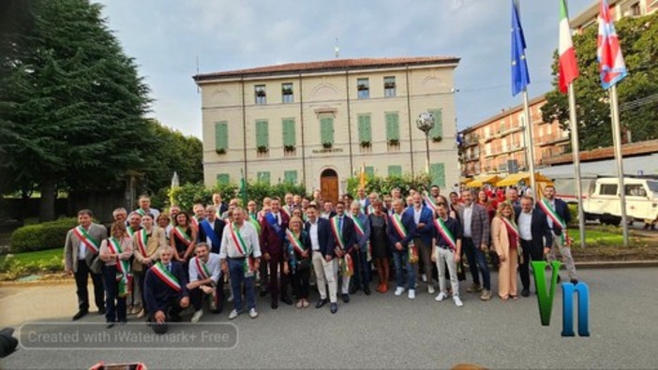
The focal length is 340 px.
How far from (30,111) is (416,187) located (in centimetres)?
1966

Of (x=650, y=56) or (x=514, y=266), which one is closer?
(x=514, y=266)

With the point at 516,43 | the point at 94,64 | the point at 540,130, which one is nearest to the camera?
the point at 516,43

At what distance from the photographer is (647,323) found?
194 inches

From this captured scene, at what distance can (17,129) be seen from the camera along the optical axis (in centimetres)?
1627

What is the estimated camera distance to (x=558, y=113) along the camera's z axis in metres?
34.4

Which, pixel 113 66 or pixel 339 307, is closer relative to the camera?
pixel 339 307

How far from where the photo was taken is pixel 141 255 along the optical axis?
5.90m

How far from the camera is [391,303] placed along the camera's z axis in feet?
20.6

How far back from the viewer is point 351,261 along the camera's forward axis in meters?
6.60

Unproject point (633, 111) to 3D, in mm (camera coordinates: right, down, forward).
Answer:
(25583, -6228, 28531)

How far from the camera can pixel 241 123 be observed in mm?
28391

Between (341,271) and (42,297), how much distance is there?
22.1ft

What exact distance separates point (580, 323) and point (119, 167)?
73.2 feet

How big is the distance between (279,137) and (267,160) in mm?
2207

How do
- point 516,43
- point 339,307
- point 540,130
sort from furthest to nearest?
point 540,130, point 516,43, point 339,307

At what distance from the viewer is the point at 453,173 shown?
26984 millimetres

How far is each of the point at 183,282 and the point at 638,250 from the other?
35.6ft

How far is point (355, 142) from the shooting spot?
28000 millimetres

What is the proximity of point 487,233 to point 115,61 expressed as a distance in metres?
22.7

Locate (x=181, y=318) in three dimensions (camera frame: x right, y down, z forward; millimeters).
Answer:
(-2557, 2305, 5875)

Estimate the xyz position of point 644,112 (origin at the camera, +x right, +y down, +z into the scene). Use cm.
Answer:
(2586, -592, 2781)

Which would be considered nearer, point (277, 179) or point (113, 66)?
point (113, 66)
